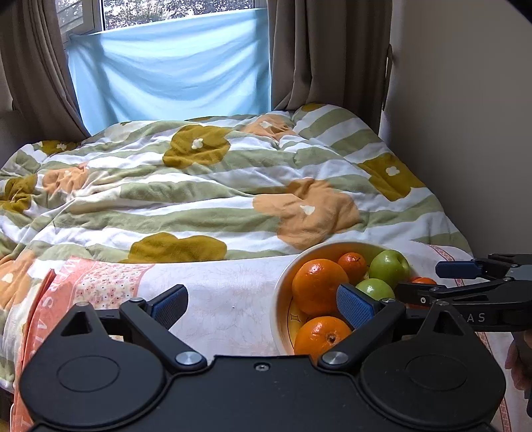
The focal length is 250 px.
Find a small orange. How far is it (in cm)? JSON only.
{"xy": [315, 284], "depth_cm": 23.9}
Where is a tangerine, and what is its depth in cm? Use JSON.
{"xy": [353, 264], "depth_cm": 27.7}
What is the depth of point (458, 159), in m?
0.709
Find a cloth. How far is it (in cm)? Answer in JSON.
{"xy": [328, 48], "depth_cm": 86.5}
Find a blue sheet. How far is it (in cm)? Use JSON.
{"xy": [200, 65], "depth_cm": 110.7}
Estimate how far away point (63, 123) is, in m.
0.989
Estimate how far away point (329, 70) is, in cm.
94.1
